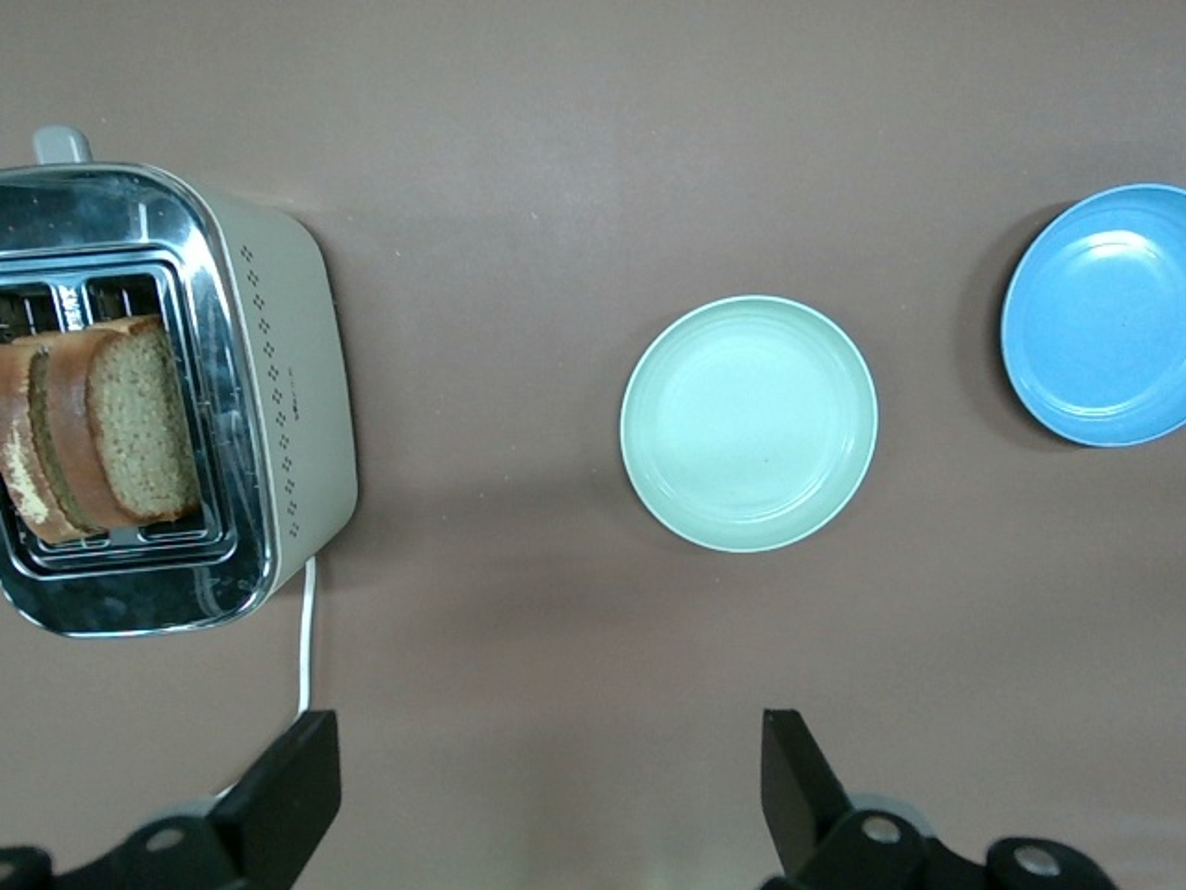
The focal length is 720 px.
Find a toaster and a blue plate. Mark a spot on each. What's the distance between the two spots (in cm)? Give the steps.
Toaster: at (104, 241), depth ≈ 35.4 cm
Blue plate: at (1094, 323), depth ≈ 55.9 cm
Gap in the image plane ≈ 63.5 cm
Depth gap = 55.9 − 35.4 = 20.5 cm
Total distance = √(gap in the image plane² + depth gap²) = √(63.5² + 20.5²) = 66.7 cm
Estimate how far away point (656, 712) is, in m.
0.61
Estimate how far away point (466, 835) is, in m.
0.63
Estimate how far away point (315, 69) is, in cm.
50.9
